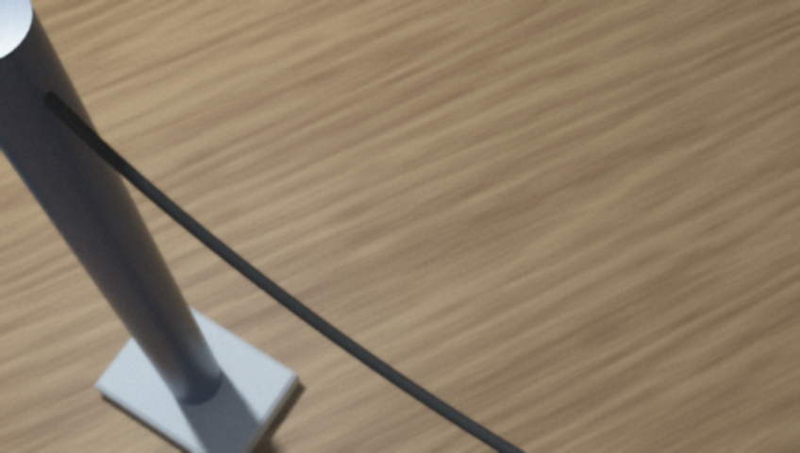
How far from the point at column 370, row 335 is the point at column 792, row 376? Report lengths in millimeters. Answer: About 220 millimeters apart.
Depth to the point at column 217, row 310, please. Report lengths in millimeters. Answer: 578 millimeters from the camera.
Which one's nearer, the point at column 131, row 348 or the point at column 1, row 109? Answer: The point at column 1, row 109, by the look of it.
I need the actual distance from the point at column 1, row 109 to the point at column 614, row 194, not the on-screen one. Report lengths in millimeters. Answer: Estimated: 391 millimeters.
Tell me how far into the scene the point at column 793, row 222 sits, measured from the camera. Report lengths in millimeters. Answer: Estimated at 596 millimeters.
the point at column 792, row 376 further than 1000 millimeters from cam
(Y/N) Answer: N
At what distance from the camera does the point at column 614, row 194 appear? Report lengths in millimeters. Answer: About 605 millimeters.
In three-dimensional space, how far apart are the point at column 793, row 222 and the point at column 131, row 348? Report lengths in millimeters. Answer: They're about 362 millimeters apart.
